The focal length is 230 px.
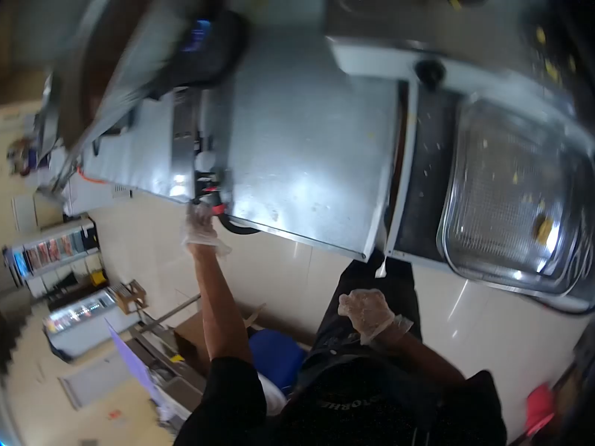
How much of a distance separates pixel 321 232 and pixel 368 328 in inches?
7.55

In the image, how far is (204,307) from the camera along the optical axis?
403mm

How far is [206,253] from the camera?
43.0cm

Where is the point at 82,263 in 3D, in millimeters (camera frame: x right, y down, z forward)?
(-3128, 614, 2220)

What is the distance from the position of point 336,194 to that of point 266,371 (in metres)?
0.97

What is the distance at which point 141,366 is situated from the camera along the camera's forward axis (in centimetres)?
88.0

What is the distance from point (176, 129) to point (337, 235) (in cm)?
39.3

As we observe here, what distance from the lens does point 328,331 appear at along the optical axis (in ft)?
1.86

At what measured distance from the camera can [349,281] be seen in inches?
32.41

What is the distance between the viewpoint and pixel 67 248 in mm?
2005

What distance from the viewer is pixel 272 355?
103.1 centimetres

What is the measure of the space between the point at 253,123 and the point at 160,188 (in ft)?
1.12

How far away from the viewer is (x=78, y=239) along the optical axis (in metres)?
2.21

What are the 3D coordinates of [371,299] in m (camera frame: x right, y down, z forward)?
(0.134, 0.135, 0.379)

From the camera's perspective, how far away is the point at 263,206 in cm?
45.0

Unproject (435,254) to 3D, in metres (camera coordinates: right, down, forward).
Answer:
(0.239, 0.054, 0.343)

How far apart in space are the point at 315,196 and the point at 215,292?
0.26 meters

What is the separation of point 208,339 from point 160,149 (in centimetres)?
48.7
